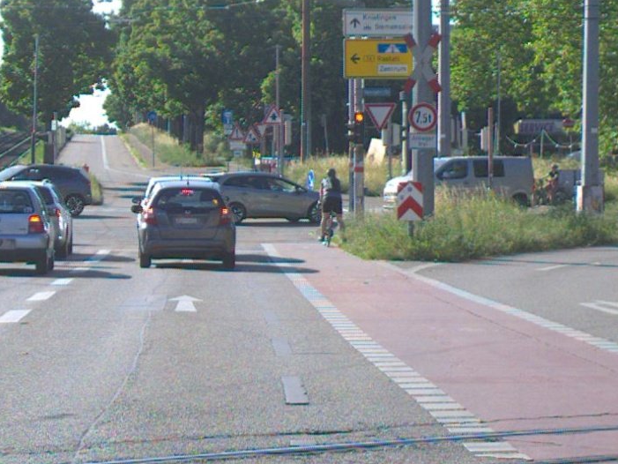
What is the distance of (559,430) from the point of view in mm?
17407

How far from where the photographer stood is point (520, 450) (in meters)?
16.1

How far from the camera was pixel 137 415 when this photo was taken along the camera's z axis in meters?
18.7

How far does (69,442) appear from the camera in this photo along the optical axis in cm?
1648

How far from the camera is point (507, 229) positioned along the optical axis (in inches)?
2458

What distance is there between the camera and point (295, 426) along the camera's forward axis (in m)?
17.6

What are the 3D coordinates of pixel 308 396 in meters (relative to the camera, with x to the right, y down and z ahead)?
(-0.01, 1.09, 20.19)

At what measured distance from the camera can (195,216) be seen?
5216 cm

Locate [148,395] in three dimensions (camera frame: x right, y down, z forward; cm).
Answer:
(-108, 110, 2042)

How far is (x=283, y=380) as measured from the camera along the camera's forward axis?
21.7 metres

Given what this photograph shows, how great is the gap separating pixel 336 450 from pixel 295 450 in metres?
0.22

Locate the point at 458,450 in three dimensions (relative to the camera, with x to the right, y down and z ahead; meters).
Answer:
(0.80, 1.15, 16.12)

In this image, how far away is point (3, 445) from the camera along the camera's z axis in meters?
16.5
